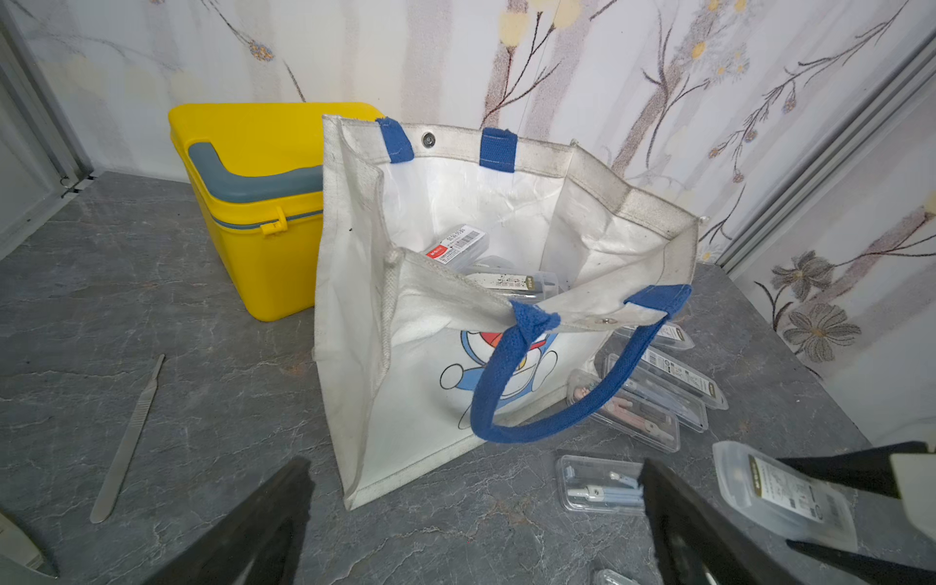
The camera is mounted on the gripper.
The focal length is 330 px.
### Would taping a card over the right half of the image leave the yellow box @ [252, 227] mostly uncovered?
yes

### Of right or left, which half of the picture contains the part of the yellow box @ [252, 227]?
left

